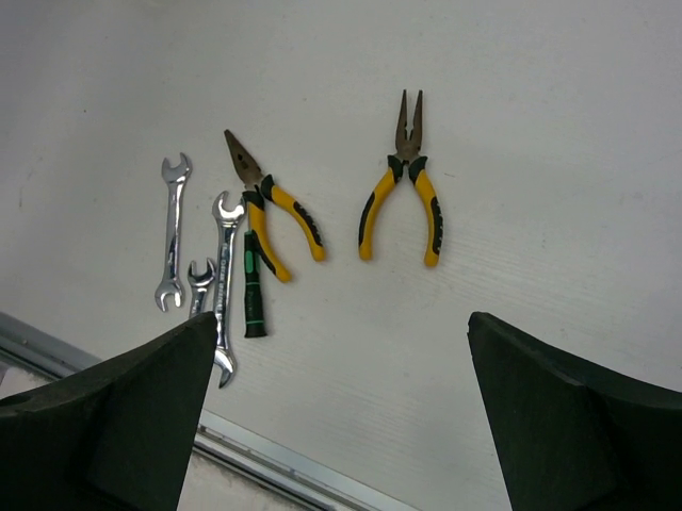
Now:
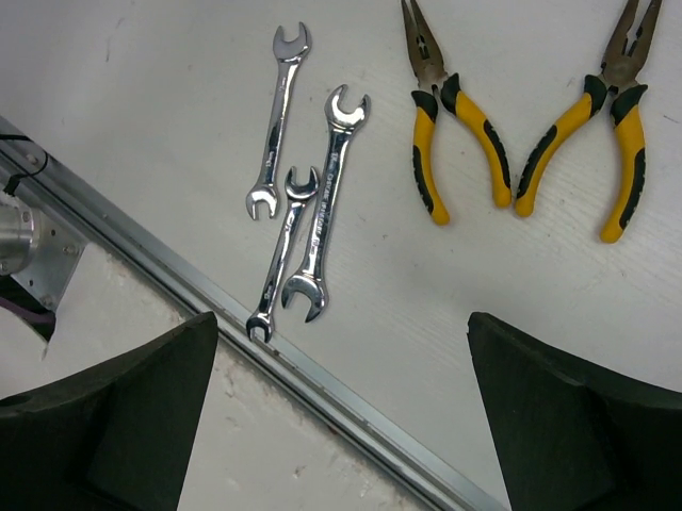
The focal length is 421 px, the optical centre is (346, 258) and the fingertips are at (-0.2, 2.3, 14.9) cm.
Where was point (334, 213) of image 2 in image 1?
[231, 291]
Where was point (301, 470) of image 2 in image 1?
out of view
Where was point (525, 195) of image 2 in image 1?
[363, 244]
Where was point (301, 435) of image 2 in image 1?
[231, 496]
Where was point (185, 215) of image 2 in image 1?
[103, 322]
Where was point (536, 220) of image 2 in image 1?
[381, 262]
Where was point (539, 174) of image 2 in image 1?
[370, 227]
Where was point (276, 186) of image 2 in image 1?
[179, 280]
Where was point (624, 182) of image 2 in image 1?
[429, 221]
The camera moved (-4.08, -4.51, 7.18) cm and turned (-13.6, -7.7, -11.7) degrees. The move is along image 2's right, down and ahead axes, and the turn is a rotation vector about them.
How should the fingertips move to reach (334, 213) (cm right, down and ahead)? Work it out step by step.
Match in image 1: (231, 291)
Lens distortion: small
Corrected for the turn = (231, 291) rotated by (13.6, 7.7, 11.7) degrees = (295, 173)
Shift in y = 173 - 213 = -40 px
Pixels from centre = 173 - 258 = -85 px
Depth = (focal length * move down - pixels from centre * move ahead) / shift = (421 * (-4.51) - (-85) * 7.18) / (-40) = (-1898.71 - (-610.3)) / (-40) = -1288.41 / (-40) = 32.2 cm
Right of the camera = (x - centre x) * depth / focal length = (334 - 346) * 32.2 / 421 = -0.9 cm
Down from the camera = (y - centre y) * depth / focal length = (213 - 258) * 32.2 / 421 = -3.4 cm
Offset = (right, down, depth) - fingertips = (-0.9, -3.4, 32.2) - (-0.2, 2.3, 14.9) = (-0.7, -5.7, 17.3) cm
If I closed now, would that point be between the fingertips? no
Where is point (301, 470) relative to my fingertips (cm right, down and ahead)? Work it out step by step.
Match in image 1: out of view, so can't triangulate
Depth ~ 33.2 cm
Right of the camera ~ -3.6 cm
Down from the camera ~ 16.9 cm
Offset = (right, down, depth) - fingertips = (-3.6, 16.9, 33.2) - (-0.2, 2.3, 14.9) = (-3.4, 14.6, 18.3) cm
If I closed now, would that point be between the fingertips? no
